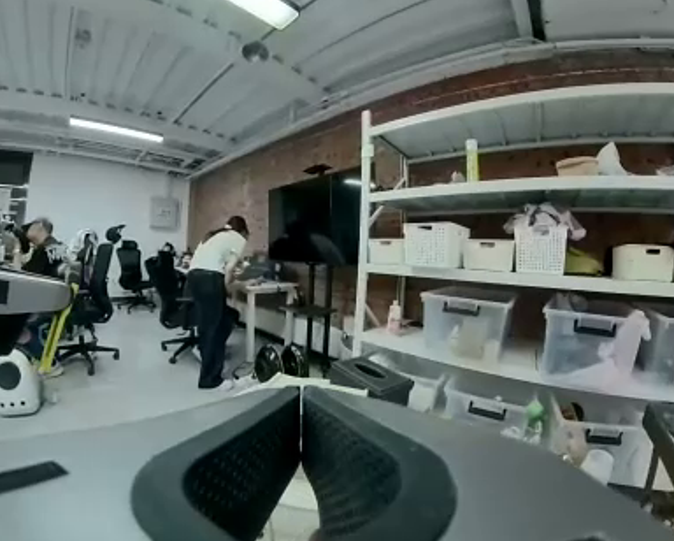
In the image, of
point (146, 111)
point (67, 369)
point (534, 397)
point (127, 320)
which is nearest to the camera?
point (534, 397)

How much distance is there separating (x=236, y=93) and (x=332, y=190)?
1937mm

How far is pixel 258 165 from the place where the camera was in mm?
3333

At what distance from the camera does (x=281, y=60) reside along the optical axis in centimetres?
207.5

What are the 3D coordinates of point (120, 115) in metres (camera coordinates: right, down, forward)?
(-2.787, -2.052, 2.489)

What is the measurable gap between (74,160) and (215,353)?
4568 millimetres

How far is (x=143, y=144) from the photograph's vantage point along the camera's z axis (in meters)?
3.38

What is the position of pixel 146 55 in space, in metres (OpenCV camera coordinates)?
(-1.722, -2.025, 1.672)

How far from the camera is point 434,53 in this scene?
1900mm

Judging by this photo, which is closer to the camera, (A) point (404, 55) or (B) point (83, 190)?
(A) point (404, 55)

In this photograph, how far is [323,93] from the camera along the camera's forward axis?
2.58 meters

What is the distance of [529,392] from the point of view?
43.57 inches

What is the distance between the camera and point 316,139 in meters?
2.67

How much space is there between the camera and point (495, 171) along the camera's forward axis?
165.4cm

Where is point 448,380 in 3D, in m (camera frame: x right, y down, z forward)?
(0.586, 0.568, 1.297)

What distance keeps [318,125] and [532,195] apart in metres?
2.25

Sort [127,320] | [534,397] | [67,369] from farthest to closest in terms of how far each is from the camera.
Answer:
[127,320] > [67,369] > [534,397]

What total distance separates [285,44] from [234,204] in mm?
2369

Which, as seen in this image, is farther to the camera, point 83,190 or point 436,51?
point 83,190

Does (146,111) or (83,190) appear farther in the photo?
(83,190)

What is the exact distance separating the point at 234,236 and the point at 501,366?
1.89 meters

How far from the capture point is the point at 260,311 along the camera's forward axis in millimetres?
3214

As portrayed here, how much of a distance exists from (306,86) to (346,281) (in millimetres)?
2030
